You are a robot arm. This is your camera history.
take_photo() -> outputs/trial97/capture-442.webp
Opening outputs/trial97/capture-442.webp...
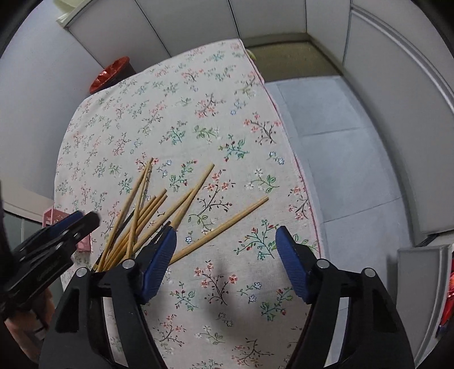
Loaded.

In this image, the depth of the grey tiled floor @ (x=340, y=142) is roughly 20 in.
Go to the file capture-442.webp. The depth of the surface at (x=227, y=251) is 8 in.
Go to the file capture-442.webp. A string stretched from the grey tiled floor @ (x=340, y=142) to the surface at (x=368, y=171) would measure 6 in.
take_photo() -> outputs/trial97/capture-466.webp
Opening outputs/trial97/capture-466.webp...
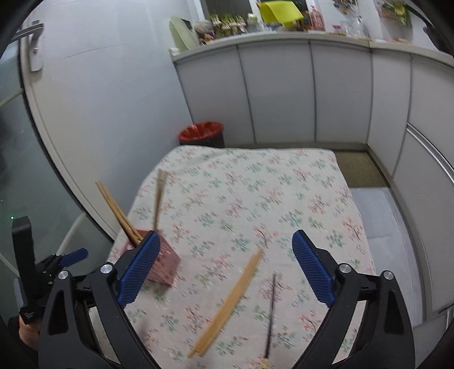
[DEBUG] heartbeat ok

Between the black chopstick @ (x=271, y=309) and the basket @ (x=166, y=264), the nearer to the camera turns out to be the black chopstick.
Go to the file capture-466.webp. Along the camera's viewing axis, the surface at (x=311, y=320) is 7 in out.
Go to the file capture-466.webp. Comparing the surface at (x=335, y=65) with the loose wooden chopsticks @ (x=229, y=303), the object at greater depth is the surface at (x=335, y=65).
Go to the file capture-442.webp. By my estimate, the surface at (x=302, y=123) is 22 in from the camera.
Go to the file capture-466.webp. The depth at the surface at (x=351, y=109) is 31 in.
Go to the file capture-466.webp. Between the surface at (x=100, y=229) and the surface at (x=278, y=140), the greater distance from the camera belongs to the surface at (x=278, y=140).
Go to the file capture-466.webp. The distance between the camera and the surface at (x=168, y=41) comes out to 30 in.
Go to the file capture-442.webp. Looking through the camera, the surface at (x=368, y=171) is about 18 in away.
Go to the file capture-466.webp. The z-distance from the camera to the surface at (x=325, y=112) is 34 in.
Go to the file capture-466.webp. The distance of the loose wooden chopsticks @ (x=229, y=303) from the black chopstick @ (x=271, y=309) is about 3 in.
